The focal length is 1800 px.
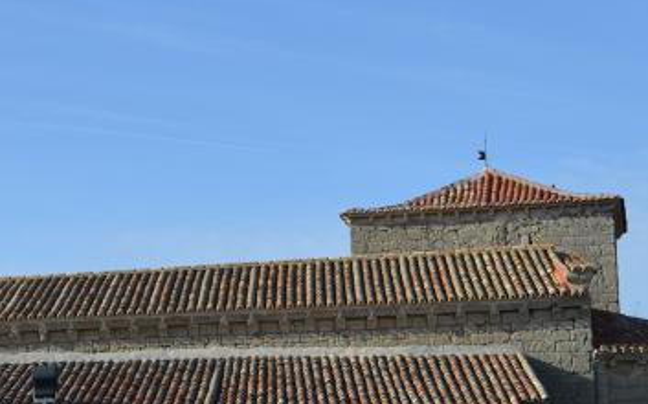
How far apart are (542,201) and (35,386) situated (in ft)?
56.5

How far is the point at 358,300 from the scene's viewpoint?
36.4 metres

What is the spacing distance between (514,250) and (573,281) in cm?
272

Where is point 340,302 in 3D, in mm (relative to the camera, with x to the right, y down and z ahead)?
(332, 2017, 36474)

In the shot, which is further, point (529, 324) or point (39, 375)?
point (529, 324)

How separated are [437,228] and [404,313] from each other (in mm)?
8544

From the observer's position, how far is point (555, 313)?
3603cm

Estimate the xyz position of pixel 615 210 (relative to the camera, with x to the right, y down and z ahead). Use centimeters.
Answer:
(700, 21, 4426)

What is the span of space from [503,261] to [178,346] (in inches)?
276

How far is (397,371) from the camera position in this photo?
3528 centimetres

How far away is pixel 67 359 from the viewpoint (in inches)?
1458

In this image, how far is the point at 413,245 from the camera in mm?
44553

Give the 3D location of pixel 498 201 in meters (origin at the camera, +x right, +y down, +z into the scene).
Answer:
(4.24, -0.01, 44.65)

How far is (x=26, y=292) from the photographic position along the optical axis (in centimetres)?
3866

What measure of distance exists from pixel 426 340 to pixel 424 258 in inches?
110

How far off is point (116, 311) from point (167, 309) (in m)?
1.13

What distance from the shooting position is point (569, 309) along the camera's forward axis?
36.0 m

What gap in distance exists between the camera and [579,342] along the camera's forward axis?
118 feet

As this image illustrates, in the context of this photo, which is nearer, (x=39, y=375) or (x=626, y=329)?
(x=39, y=375)

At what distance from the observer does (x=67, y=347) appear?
37.3 m
